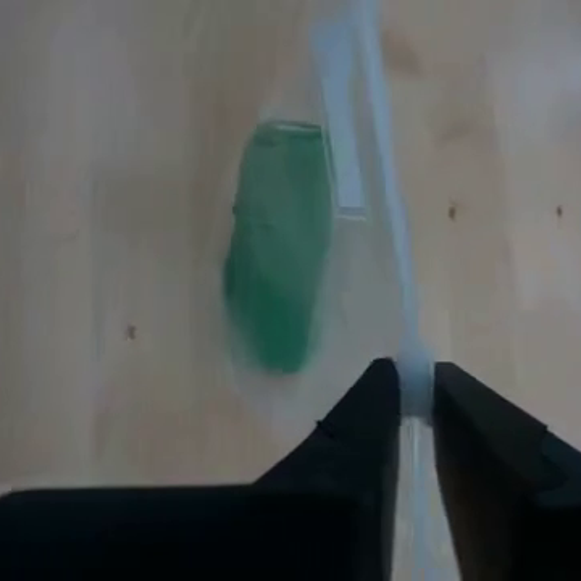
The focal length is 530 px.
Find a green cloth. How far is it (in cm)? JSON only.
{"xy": [283, 202], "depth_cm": 25.4}
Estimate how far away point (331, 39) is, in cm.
28.5
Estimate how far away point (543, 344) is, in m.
0.29
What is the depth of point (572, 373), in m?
0.29
